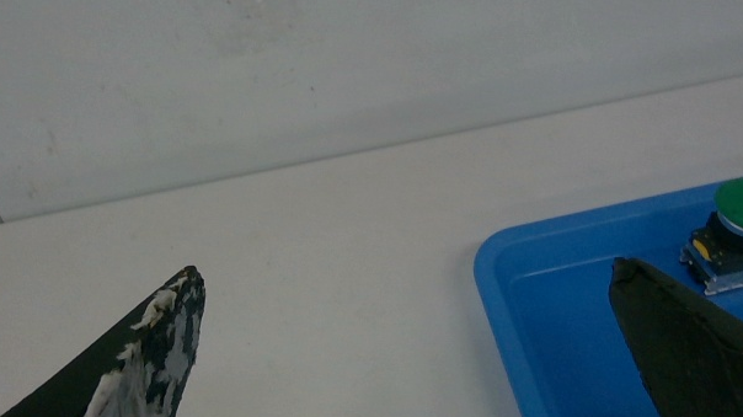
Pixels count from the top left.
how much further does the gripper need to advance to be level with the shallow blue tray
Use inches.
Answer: 7.5
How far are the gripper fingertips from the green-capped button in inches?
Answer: 10.6
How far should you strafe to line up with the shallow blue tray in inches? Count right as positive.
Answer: +4.5
